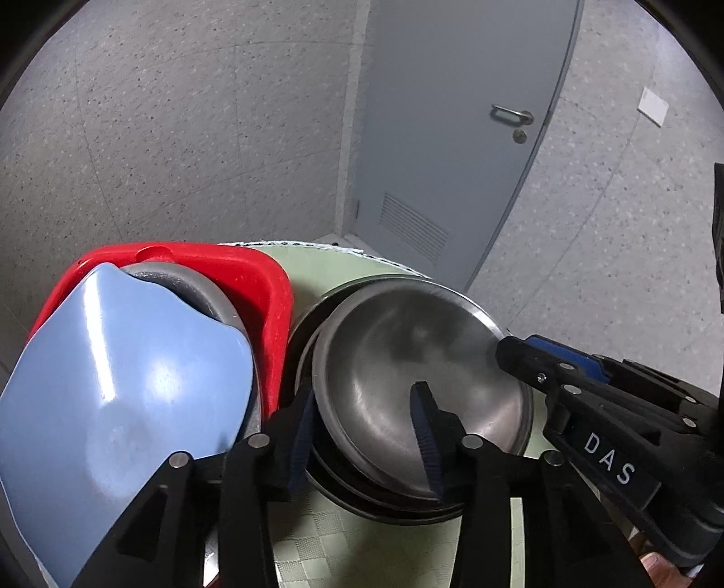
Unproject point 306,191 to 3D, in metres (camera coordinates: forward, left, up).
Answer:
(1.417, 0.298, 0.657)

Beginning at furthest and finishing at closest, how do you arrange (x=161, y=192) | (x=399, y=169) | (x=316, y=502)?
(x=399, y=169)
(x=161, y=192)
(x=316, y=502)

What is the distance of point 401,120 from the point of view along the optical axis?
103.5 cm

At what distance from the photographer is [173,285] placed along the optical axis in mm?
155

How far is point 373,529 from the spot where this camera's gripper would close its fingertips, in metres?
0.113

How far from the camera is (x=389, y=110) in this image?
1049 mm

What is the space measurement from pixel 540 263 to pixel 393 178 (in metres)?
0.790

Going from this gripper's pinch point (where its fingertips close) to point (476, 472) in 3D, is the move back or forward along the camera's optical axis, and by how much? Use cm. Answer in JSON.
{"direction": "back", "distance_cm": 7.1}

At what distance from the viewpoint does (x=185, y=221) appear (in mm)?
1054

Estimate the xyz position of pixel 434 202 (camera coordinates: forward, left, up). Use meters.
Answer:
(1.138, -0.323, 0.480)

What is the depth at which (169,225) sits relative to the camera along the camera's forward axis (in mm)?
1004

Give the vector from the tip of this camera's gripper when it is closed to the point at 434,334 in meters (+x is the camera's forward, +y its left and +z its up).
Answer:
(0.048, -0.048, 0.020)

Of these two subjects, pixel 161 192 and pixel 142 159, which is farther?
pixel 161 192

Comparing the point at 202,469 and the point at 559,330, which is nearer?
the point at 202,469

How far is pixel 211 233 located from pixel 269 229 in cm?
33.7

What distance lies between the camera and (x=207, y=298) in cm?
15.2

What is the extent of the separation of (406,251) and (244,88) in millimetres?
1118

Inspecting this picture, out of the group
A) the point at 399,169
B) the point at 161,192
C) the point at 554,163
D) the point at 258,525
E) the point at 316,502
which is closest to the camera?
the point at 258,525

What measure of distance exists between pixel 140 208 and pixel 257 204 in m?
0.596

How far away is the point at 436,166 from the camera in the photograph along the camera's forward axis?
103.5 centimetres

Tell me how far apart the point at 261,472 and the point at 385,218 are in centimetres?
148.6

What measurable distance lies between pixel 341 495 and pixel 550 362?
0.122m

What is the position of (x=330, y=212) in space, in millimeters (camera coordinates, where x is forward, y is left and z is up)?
(1655, 189, 611)

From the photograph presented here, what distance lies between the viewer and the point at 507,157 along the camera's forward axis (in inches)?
30.26

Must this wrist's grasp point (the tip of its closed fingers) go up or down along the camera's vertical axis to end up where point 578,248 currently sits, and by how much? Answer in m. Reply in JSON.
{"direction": "up", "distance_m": 0.241}

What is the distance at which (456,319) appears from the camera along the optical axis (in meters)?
0.177
